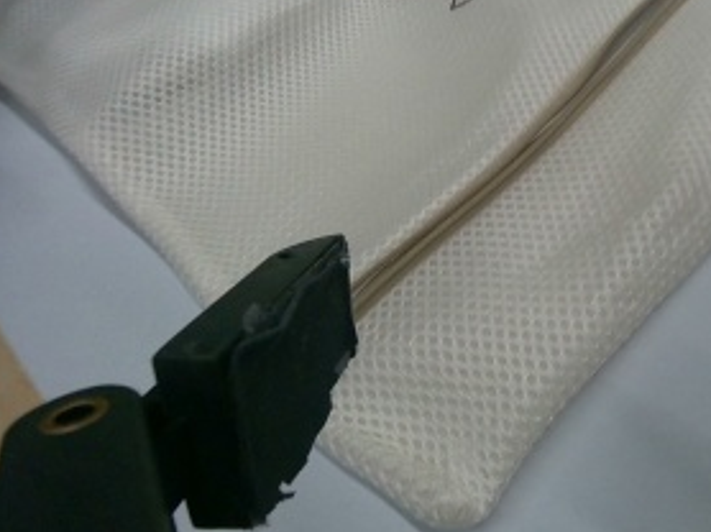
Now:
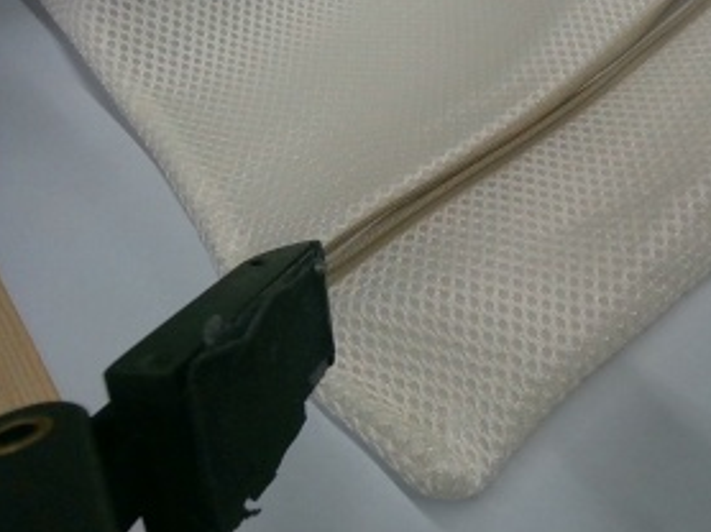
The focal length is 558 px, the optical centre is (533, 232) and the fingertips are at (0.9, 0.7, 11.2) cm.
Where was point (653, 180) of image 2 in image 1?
[613, 207]
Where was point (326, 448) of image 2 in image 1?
[340, 497]
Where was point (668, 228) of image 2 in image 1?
[631, 250]
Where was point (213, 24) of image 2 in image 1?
[203, 124]
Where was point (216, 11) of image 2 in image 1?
[204, 113]
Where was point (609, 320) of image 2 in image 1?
[586, 343]
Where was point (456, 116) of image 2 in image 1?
[428, 176]
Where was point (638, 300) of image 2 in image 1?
[610, 320]
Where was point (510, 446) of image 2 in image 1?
[508, 471]
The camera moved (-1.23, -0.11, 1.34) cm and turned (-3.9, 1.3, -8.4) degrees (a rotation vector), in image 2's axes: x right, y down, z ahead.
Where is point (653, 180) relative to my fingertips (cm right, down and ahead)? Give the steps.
In image 1: (613, 207)
Lens distortion: small
With the camera's turn undone = (613, 207) rotated by (3.9, -1.3, 8.4) degrees = (606, 180)
Disparity in x = 606 − 653 = -47 px
Pixels from centre = 606 − 533 = 73 px
Depth = (focal length × move right − pixels from centre × move ahead) ÷ disparity = (558 × (-1.23) − 73 × 1.34) ÷ (-47) = (-686.34 − 97.82) ÷ (-47) = -784.16 ÷ (-47) = 16.7 cm
Right of the camera = (x − centre x) × depth ÷ focal length = (653 − 533) × 16.7 ÷ 558 = 3.6 cm
Down from the camera = (y − centre y) × depth ÷ focal length = (180 − 232) × 16.7 ÷ 558 = -1.6 cm
Offset = (right, down, depth) − fingertips = (3.6, -1.6, 16.7) − (0.9, 0.7, 11.2) = (2.7, -2.3, 5.5) cm
Is that point where the fingertips would close? no
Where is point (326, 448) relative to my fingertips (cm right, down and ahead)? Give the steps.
In image 1: (340, 497)
Lens distortion: small
With the camera's turn undone = (340, 497) rotated by (3.9, -1.3, 8.4) degrees = (298, 423)
Disparity in x = 298 − 326 = -28 px
Pixels from centre = 298 − 533 = -235 px
Depth = (focal length × move right − pixels from centre × move ahead) ÷ disparity = (558 × (-1.23) − (-235) × 1.34) ÷ (-28) = (-686.34 − (-314.9)) ÷ (-28) = -371.44 ÷ (-28) = 13.3 cm
Right of the camera = (x − centre x) × depth ÷ focal length = (326 − 533) × 13.3 ÷ 558 = -4.9 cm
Down from the camera = (y − centre y) × depth ÷ focal length = (448 − 232) × 13.3 ÷ 558 = 5.1 cm
Offset = (right, down, depth) − fingertips = (-4.9, 5.1, 13.3) − (0.9, 0.7, 11.2) = (-5.8, 4.4, 2.1) cm
Is that point where the fingertips would close? no
